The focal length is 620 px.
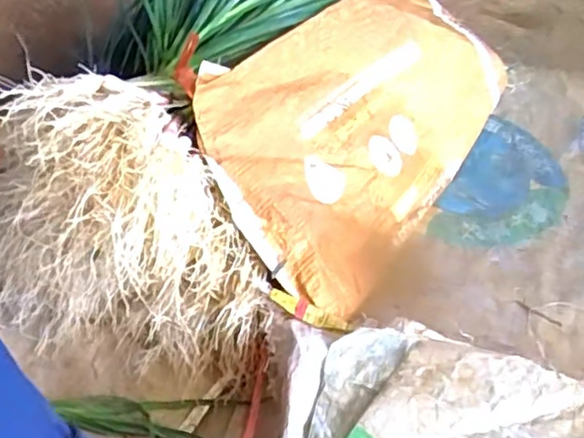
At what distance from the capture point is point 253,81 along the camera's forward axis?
2.093 ft

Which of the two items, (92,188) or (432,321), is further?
(432,321)

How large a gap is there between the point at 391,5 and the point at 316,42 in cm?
13.5

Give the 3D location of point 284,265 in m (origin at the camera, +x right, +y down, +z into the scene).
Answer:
(-0.007, 0.045, 0.600)

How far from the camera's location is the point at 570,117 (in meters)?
0.957

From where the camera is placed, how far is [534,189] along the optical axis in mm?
848

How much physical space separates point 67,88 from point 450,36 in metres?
0.515

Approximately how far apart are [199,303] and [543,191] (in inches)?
20.27

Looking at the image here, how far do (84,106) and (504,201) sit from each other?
551 millimetres

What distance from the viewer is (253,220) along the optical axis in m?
0.595

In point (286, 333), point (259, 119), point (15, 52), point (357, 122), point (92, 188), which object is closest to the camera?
point (92, 188)

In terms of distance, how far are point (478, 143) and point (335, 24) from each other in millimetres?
319

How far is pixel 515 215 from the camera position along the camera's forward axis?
81.2cm

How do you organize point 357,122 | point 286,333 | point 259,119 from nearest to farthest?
point 286,333, point 259,119, point 357,122

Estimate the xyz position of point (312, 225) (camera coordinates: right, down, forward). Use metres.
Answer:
(0.021, 0.006, 0.632)

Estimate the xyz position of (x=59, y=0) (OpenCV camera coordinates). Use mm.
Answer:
(-409, -385, 1095)

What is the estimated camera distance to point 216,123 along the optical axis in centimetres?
60.8

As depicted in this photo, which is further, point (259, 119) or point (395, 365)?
point (259, 119)

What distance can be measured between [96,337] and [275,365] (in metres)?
0.209

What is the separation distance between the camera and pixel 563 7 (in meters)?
1.221

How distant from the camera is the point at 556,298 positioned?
718 millimetres

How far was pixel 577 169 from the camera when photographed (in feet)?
2.932

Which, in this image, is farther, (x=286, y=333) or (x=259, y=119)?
(x=259, y=119)
